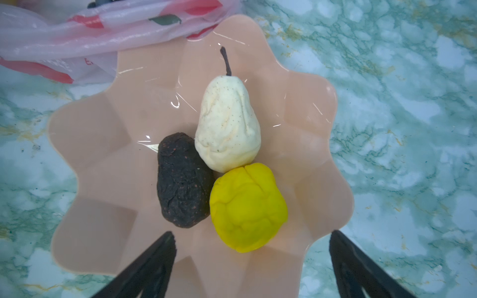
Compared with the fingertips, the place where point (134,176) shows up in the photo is higher.
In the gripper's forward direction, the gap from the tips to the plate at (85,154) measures 64 mm.
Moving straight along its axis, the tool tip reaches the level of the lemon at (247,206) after 33 mm.
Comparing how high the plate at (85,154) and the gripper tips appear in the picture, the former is higher.
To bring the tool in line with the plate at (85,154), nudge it left.
